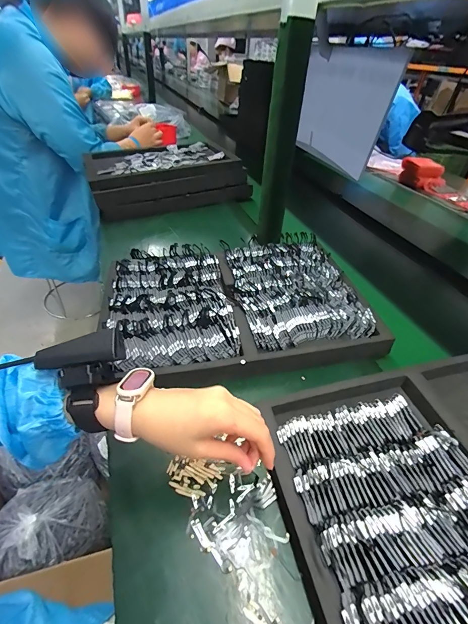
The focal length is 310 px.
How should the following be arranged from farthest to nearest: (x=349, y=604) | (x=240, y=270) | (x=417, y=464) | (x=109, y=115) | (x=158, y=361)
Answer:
(x=109, y=115) → (x=240, y=270) → (x=158, y=361) → (x=417, y=464) → (x=349, y=604)

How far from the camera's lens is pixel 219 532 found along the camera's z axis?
30.7cm

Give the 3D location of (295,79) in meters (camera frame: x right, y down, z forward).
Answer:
(0.105, -0.400, 0.536)

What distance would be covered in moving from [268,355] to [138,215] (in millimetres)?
587

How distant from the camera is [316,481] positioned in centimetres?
30.5

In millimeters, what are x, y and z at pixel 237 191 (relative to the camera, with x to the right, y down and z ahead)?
(11, -363, 936)

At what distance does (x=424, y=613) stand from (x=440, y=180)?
1.29 meters

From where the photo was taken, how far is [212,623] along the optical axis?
0.26 meters

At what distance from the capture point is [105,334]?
279mm

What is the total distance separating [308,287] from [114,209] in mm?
554

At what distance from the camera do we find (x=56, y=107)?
37.45 inches

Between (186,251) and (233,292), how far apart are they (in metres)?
0.17

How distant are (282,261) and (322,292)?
0.11 m

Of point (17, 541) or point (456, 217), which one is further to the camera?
point (456, 217)

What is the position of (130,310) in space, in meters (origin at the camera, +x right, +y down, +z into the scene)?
(-0.166, -0.002, 0.499)

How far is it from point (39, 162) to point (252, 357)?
104.6cm

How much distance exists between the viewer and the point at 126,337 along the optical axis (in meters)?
0.45

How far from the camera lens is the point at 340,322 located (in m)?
0.48

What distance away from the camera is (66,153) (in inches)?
41.72

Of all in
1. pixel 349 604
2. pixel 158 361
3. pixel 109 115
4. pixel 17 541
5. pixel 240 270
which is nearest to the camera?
pixel 349 604

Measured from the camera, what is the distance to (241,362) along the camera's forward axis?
0.43 meters

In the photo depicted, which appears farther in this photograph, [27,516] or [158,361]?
[27,516]

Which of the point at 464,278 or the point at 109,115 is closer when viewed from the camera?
the point at 464,278
